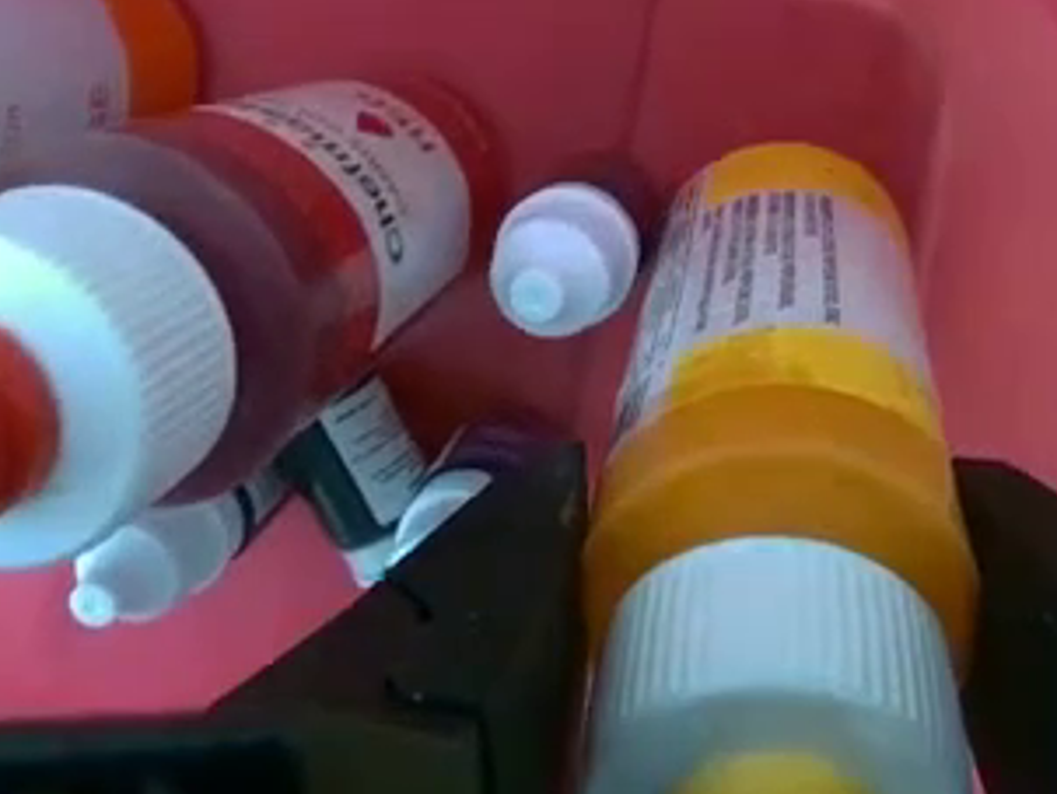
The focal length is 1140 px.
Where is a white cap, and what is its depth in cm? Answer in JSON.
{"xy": [778, 641], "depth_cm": 7.6}
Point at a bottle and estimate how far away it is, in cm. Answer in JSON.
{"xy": [778, 568], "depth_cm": 8.1}
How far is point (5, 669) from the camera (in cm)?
20.4
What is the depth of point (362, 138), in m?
0.13
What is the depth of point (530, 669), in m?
0.07
